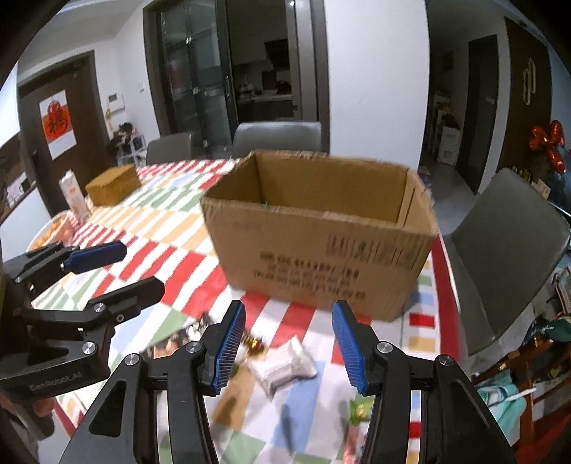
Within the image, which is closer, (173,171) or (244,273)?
(244,273)

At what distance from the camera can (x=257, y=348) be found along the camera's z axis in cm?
23.8

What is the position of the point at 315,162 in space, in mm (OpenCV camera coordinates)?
(37, -117, 291)

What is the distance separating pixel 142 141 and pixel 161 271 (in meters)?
2.183

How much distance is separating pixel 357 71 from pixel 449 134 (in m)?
2.467

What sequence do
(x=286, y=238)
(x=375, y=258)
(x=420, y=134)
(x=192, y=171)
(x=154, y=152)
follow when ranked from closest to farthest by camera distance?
(x=375, y=258) → (x=286, y=238) → (x=192, y=171) → (x=154, y=152) → (x=420, y=134)

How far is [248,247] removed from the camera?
23.2cm

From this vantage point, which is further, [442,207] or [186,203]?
[442,207]

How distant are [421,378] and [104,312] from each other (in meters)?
0.149

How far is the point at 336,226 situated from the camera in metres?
0.176

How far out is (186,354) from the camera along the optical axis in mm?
71

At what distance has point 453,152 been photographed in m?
2.419

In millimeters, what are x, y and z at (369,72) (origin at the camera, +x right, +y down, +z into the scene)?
(462, -987, 897)

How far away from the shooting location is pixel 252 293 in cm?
30.2

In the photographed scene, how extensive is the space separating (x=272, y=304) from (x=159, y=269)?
0.226 m

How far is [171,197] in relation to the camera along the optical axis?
564 mm

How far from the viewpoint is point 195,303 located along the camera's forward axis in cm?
29.7
